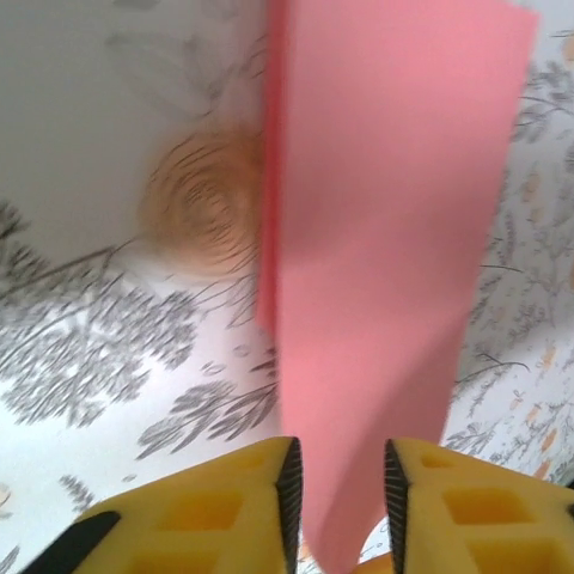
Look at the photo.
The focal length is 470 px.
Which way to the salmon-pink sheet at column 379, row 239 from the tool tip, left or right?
right
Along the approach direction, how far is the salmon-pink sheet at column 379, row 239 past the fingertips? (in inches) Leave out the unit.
3.3
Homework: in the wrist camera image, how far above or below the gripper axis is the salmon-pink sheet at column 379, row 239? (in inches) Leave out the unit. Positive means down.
-0.6
